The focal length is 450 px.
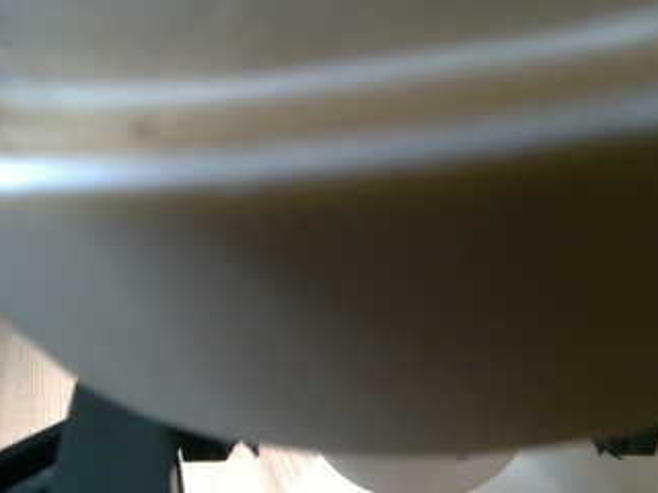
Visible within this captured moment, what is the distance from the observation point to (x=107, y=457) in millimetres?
57

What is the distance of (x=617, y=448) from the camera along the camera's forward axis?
72mm

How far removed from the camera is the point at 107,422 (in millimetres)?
63

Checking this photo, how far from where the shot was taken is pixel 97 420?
0.063 meters

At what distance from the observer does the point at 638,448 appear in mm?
72
